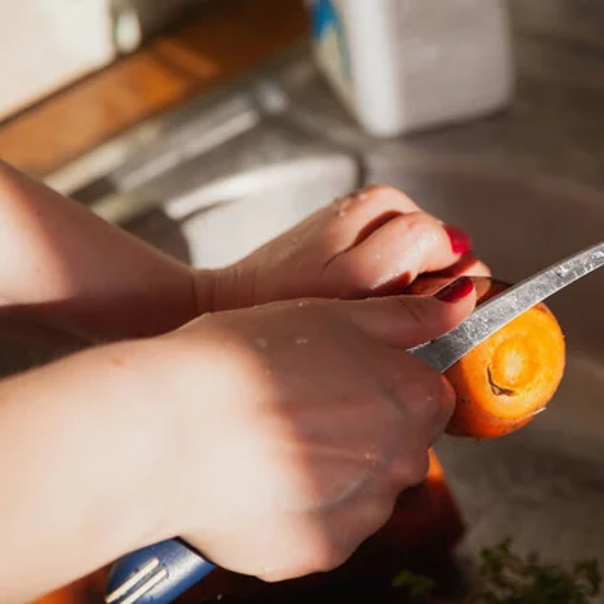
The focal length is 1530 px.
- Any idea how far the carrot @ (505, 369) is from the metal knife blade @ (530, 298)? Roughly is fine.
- Somewhere around 0.03 m.
